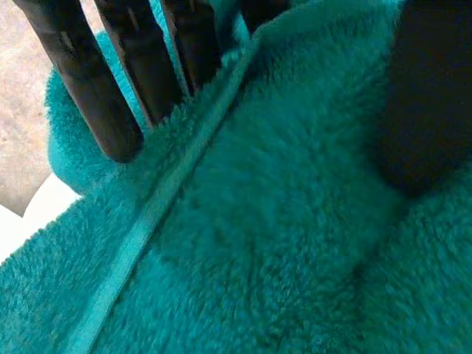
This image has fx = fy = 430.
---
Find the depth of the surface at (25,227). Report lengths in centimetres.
Approximately 49.3 cm

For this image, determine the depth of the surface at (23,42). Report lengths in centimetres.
Approximately 49.3 cm

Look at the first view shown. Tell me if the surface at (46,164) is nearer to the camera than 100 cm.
Yes

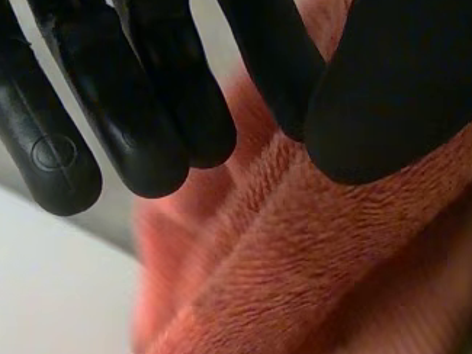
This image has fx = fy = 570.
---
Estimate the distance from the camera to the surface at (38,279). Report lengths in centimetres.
Approximately 44.9 cm

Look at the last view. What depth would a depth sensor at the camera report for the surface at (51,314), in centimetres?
Approximately 44.1 cm

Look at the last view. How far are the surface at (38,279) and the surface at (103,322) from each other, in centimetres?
Approximately 6.3 cm

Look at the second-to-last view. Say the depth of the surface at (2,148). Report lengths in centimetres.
Approximately 51.6 cm

